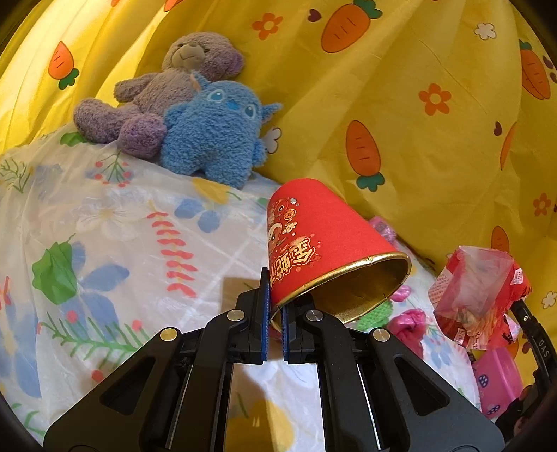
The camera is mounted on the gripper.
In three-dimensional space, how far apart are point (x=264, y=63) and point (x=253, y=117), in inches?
5.7 in

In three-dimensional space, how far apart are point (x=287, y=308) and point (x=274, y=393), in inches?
4.9 in

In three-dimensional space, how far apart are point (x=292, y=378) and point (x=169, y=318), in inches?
4.8 in

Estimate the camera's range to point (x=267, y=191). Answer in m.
0.414 m

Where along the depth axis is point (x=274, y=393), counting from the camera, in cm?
14.1 cm

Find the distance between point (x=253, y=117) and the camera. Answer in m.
0.358 m

